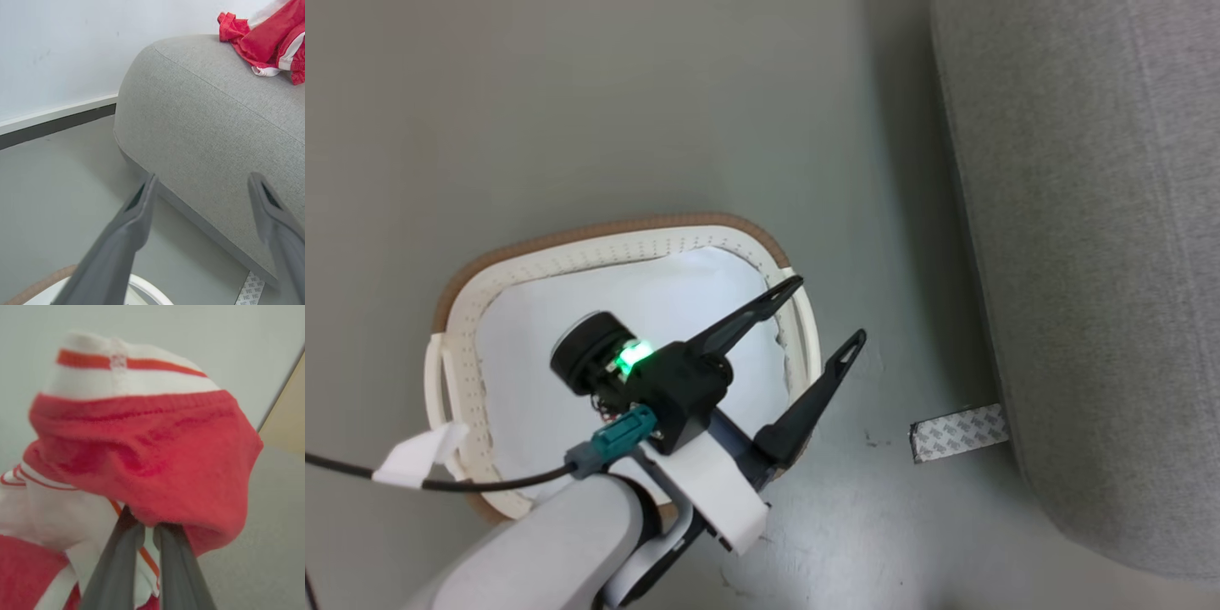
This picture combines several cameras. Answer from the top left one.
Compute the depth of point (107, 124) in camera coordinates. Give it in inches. roughly 29.1 inches
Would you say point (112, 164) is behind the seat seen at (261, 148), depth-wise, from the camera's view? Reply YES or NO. YES
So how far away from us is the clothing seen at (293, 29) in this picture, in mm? roughly 308 millimeters
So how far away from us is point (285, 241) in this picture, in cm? roughly 6.4 centimeters
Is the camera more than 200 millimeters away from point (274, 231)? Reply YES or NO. NO
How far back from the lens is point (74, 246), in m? roughly 0.444 meters
